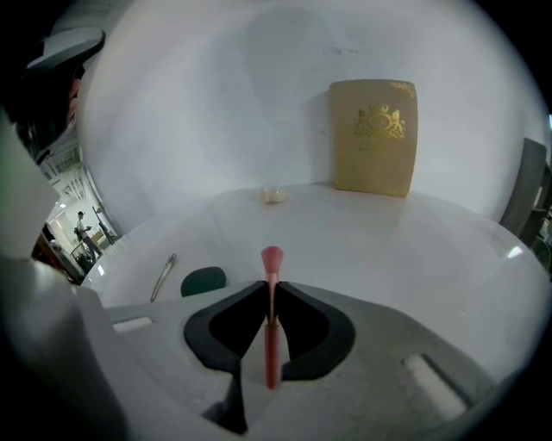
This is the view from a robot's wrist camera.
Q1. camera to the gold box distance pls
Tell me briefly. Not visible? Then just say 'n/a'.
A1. Around 18.4 centimeters.

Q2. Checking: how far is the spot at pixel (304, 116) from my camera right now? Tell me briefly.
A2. 24.1 centimeters, roughly.

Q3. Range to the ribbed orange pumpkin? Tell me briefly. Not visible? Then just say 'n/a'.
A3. n/a

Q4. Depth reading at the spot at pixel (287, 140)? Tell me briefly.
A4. Estimated at 28.3 centimeters.

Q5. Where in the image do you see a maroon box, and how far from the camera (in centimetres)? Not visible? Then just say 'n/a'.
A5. n/a

